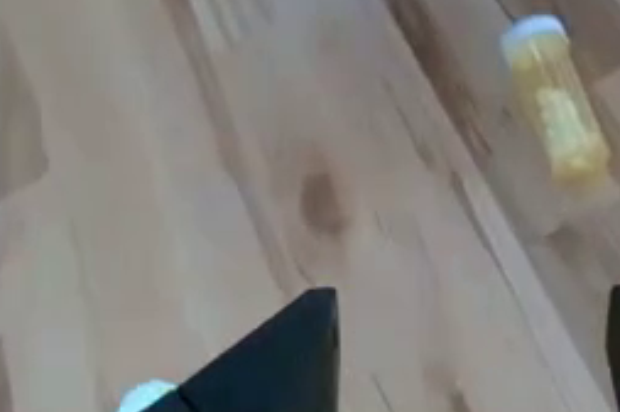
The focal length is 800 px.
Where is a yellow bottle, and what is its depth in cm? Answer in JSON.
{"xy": [550, 87], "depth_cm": 32.7}
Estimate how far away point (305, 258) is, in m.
0.328
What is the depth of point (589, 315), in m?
0.288
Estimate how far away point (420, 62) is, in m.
0.356
